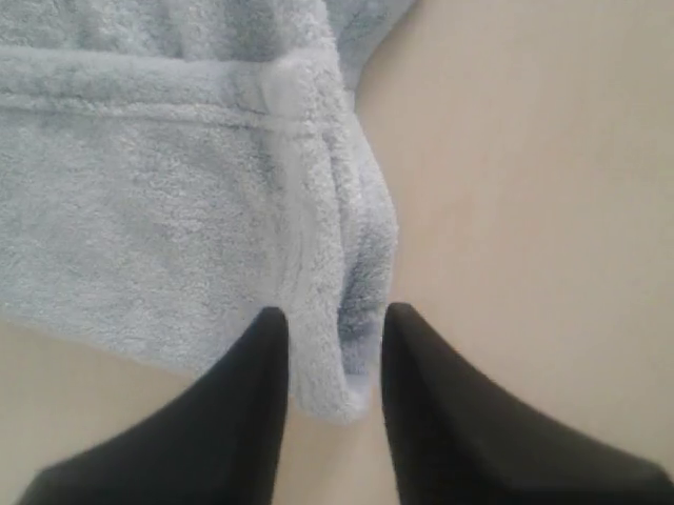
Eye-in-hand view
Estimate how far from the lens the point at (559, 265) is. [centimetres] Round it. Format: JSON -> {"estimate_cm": 18}
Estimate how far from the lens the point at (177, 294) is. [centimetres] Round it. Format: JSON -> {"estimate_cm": 20}
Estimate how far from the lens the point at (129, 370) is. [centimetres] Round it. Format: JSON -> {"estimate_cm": 21}
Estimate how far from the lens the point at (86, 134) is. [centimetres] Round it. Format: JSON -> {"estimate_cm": 19}
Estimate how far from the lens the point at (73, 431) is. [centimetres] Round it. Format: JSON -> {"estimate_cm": 22}
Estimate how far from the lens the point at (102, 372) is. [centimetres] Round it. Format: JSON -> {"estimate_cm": 21}
